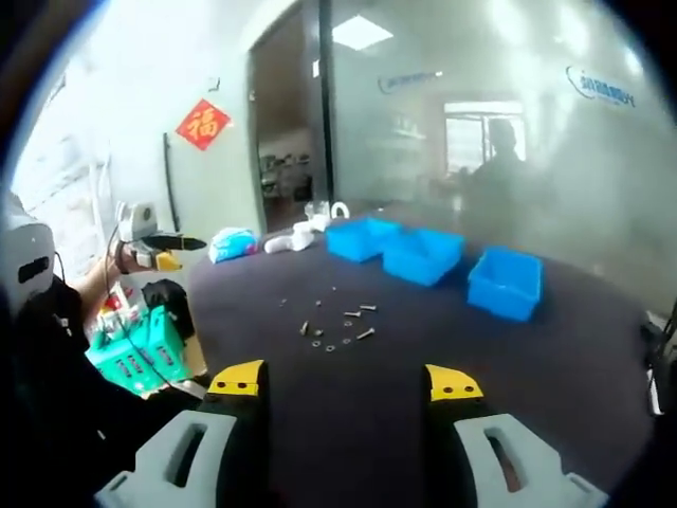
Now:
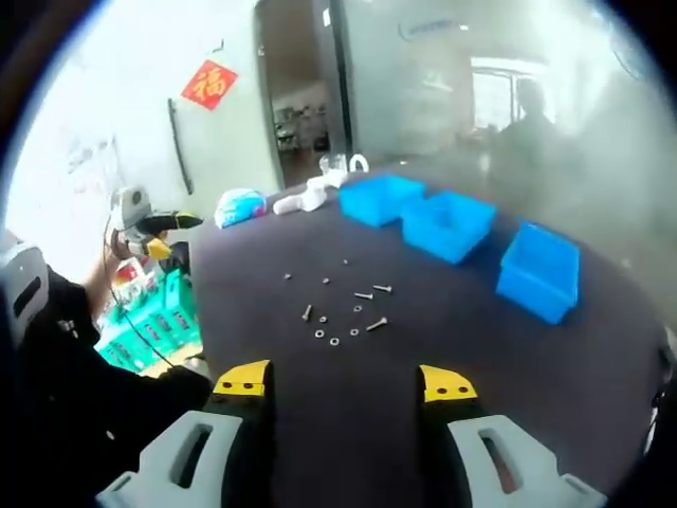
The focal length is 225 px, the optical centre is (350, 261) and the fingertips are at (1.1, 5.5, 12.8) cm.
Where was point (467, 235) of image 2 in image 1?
[440, 262]
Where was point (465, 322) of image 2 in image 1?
[443, 327]
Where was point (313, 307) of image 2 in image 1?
[309, 323]
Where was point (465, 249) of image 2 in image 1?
[439, 274]
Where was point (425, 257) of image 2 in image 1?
[404, 283]
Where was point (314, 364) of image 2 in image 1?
[312, 368]
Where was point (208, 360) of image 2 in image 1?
[204, 380]
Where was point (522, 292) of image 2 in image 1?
[490, 299]
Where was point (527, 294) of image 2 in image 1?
[495, 301]
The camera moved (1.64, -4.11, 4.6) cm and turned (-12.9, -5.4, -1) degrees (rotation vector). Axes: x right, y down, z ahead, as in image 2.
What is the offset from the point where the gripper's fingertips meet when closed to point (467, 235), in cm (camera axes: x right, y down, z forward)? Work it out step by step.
In image 1: (440, 262)
Lens distortion: too large to triangulate
Estimated depth ≈ 30.0 cm
Right of the camera ≈ 17.3 cm
Down from the camera ≈ -3.8 cm
Offset = (right, down, depth) − fingertips = (17.3, -3.8, 30.0) − (1.1, 5.5, 12.8) = (16.2, -9.3, 17.2) cm
Between the fingers? no
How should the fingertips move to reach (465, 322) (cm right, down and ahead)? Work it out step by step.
In image 1: (443, 327)
Lens distortion: significant, but it mostly cancels in the depth
Without the rotation = (443, 327) rotated by (12.9, 5.4, 1) degrees = (464, 278)
Parallax in y = 278 − 322 = -44 px
Pixels from centre = 278 − 261 = 17 px
Depth = (focal length × move down − pixels from centre × move ahead) ÷ parallax = (225 × (-4.11) − 17 × 4.6) ÷ (-44) = (-924.75 − 78.2) ÷ (-44) = -1002.95 ÷ (-44) = 22.8 cm
Right of the camera ≈ 13.4 cm
Down from the camera ≈ 7.0 cm
Offset = (right, down, depth) − fingertips = (13.4, 7.0, 22.8) − (1.1, 5.5, 12.8) = (12.3, 1.5, 10.0) cm
Between the fingers? no
